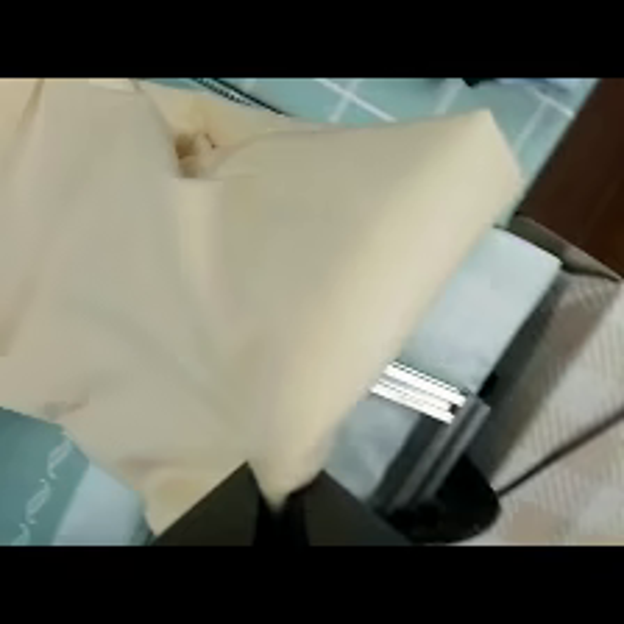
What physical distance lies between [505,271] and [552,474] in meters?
0.285

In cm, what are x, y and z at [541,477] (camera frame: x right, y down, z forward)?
(29.5, 14.3, 69.6)

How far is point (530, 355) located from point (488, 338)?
155mm

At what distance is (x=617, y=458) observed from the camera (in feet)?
2.287

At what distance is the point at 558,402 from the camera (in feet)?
2.221

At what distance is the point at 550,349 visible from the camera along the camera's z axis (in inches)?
26.30

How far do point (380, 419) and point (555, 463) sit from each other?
0.259 meters

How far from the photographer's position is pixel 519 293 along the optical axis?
0.536m

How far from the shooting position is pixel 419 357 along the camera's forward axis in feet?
1.772

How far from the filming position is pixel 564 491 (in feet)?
2.307

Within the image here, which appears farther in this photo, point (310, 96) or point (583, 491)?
point (583, 491)

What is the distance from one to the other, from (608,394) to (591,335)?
67mm

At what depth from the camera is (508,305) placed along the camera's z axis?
0.537 m

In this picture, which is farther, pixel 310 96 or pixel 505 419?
pixel 505 419

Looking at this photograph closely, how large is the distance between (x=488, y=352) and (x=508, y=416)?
0.164m

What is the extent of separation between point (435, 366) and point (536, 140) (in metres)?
0.196

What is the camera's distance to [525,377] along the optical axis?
0.673 meters

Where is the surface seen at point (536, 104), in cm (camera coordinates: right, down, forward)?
(17.8, -16.3, 43.1)

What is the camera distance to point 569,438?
2.255 feet

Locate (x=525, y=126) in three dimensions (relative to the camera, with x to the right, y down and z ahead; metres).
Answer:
(0.172, -0.149, 0.434)
